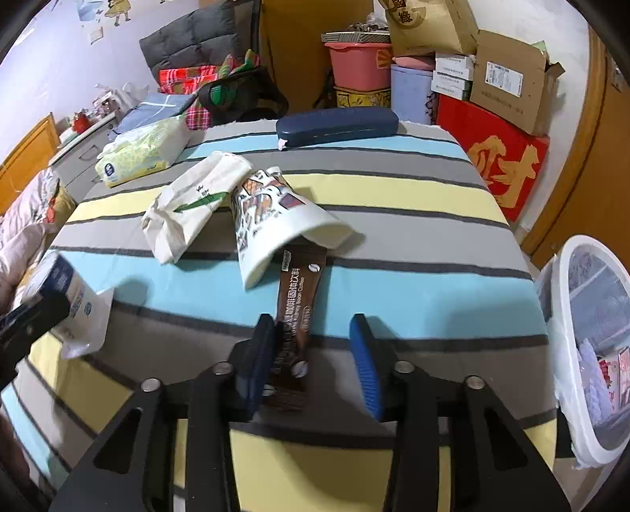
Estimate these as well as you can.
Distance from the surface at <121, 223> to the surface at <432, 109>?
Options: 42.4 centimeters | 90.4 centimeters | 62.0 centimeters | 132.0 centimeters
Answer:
90.4 centimeters
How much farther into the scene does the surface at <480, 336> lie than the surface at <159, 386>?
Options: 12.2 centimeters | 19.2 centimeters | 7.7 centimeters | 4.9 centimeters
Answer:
4.9 centimeters
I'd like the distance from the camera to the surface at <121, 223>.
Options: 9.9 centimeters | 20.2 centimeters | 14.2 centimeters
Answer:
20.2 centimeters
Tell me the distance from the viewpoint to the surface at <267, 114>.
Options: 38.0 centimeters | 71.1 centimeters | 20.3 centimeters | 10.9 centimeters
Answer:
71.1 centimeters
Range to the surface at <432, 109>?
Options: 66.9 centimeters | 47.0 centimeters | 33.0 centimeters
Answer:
66.9 centimeters
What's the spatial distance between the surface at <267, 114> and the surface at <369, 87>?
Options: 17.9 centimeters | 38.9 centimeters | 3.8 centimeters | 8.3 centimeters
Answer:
38.9 centimeters
